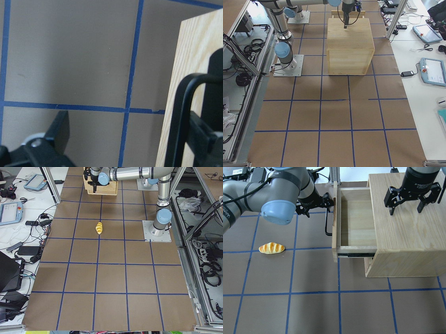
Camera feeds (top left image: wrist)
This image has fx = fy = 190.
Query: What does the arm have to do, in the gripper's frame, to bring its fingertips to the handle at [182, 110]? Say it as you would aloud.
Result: Four centimetres right, then two centimetres up, then three centimetres back.
